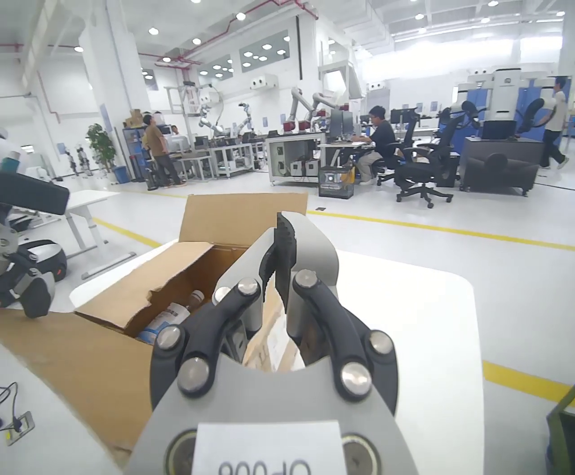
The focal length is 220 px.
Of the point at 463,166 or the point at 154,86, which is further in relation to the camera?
the point at 154,86

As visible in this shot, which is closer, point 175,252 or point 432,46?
point 175,252

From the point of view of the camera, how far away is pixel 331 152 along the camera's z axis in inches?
133.16

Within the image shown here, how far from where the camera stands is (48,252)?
1.84 metres

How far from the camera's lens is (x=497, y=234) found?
1756 millimetres

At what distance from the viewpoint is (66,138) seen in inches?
200.16

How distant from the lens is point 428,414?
27.6cm

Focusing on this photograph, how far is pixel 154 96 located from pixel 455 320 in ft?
25.66

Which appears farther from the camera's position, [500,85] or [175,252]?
[500,85]

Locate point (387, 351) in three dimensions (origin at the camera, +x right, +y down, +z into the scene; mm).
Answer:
(34, 37, 65)

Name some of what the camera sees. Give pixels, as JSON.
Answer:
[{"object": "cardboard box", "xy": [90, 360]}, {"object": "bottle", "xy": [172, 315]}]

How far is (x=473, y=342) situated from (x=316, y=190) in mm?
3334

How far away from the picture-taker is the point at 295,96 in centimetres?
346.2

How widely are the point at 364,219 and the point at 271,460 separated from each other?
2.48m

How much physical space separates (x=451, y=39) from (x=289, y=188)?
533.9cm

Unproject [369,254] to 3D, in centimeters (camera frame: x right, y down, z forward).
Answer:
(75.3, 19.9, 175.5)

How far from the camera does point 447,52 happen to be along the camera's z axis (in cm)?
441.4

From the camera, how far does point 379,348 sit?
2.57 inches
